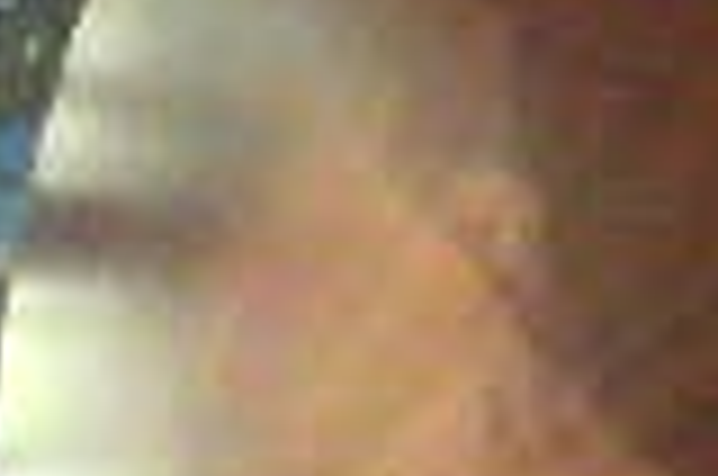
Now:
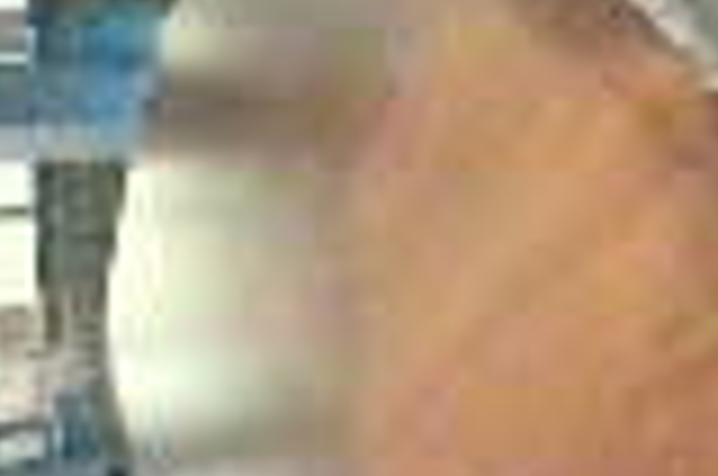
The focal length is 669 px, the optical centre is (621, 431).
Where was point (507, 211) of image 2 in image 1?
[325, 388]
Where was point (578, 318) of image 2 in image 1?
out of view
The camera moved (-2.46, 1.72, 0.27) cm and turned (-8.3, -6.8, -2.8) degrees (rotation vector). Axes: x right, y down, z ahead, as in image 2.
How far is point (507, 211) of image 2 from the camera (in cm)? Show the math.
Match in image 1: (325, 388)
Lens distortion: too large to triangulate
Estimated depth ~ 15.8 cm
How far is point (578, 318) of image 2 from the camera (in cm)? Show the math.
Match in image 1: out of view, so can't triangulate
Estimated depth ~ 14.9 cm
